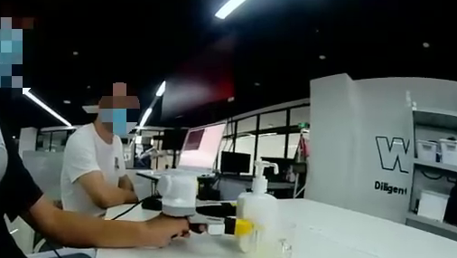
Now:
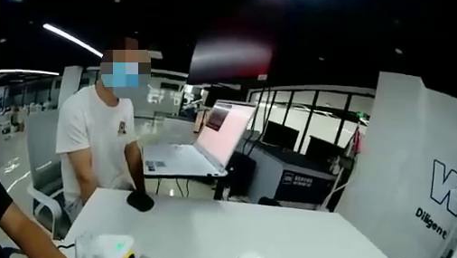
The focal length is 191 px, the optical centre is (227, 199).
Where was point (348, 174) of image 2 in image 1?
[304, 177]
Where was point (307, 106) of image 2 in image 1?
[251, 132]
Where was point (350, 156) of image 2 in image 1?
[301, 161]
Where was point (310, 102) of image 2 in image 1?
[253, 128]
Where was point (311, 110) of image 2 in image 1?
[256, 135]
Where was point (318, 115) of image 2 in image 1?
[263, 137]
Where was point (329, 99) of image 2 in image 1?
[270, 119]
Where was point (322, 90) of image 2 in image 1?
[263, 112]
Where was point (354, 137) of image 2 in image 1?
[300, 143]
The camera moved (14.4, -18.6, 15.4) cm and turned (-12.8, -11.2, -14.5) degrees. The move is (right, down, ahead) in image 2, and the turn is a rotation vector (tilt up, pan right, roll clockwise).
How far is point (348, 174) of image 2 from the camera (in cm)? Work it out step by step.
In image 1: (304, 177)
Lens distortion: too large to triangulate
Estimated depth: about 225.6 cm
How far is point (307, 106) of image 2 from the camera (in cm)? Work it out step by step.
In image 1: (251, 132)
Lens distortion: too large to triangulate
Estimated depth: about 350.0 cm
